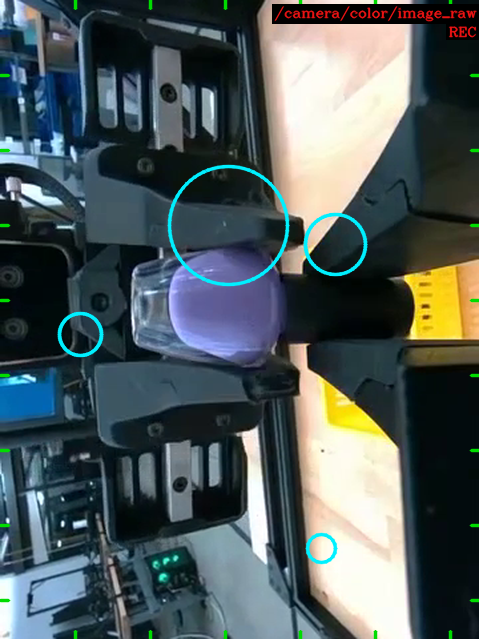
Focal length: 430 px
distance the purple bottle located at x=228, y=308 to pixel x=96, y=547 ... 589 centimeters
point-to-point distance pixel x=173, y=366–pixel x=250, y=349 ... 4 centimeters
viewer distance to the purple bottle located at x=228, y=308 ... 8 centimeters
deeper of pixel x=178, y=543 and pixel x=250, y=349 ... pixel x=178, y=543
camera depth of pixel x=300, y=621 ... 232 centimeters
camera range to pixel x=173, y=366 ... 12 centimeters
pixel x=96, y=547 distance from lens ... 499 centimeters
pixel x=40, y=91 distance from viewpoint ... 502 centimeters
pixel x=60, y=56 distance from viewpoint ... 481 centimeters
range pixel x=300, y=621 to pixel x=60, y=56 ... 565 centimeters
